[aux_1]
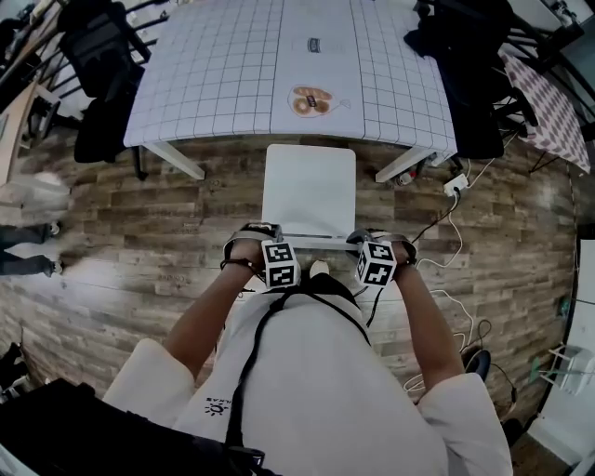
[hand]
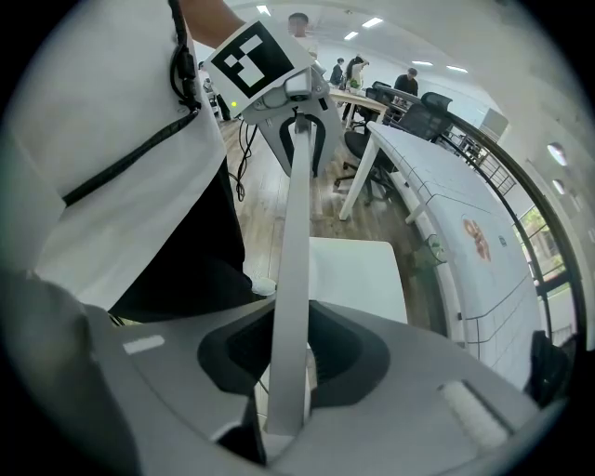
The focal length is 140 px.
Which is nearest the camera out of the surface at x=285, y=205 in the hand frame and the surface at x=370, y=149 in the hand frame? Going with the surface at x=370, y=149 in the hand frame.
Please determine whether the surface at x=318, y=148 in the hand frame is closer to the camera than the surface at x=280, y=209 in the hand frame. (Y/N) Y
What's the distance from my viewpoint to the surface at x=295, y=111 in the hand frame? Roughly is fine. Close to 14 centimetres.
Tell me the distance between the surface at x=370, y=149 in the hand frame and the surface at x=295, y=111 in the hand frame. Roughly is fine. 68 centimetres
